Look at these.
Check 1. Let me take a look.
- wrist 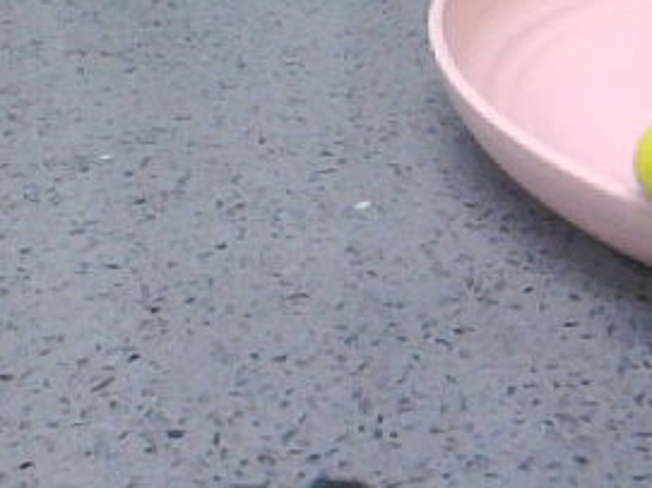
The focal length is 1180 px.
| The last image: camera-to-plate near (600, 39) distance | 321 mm. |
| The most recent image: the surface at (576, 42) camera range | 318 mm. |
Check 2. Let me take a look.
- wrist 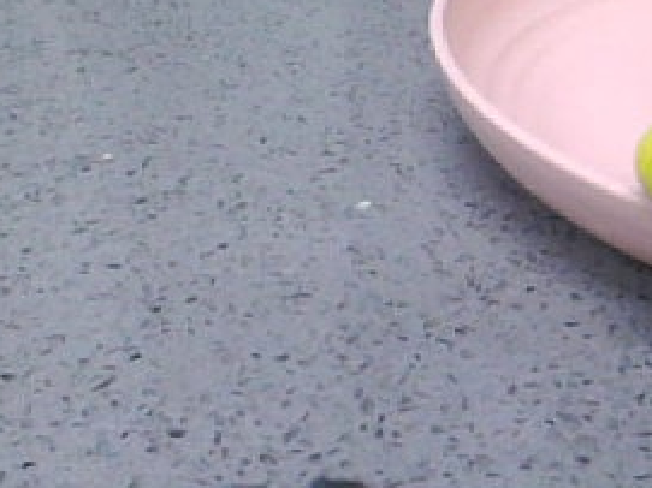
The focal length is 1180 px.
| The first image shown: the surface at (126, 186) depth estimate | 265 mm. |
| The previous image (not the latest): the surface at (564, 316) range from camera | 224 mm. |
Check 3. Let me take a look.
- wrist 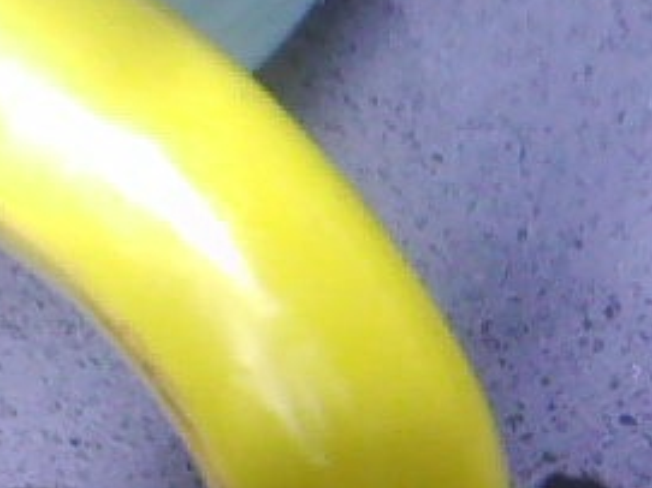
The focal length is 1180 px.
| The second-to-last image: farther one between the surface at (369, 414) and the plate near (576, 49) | The plate near (576, 49). |
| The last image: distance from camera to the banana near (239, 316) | 109 mm. |
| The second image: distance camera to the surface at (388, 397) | 204 mm. |
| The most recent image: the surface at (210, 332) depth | 109 mm. |
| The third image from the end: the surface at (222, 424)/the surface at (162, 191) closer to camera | The surface at (222, 424). |
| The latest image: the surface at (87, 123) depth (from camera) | 112 mm. |
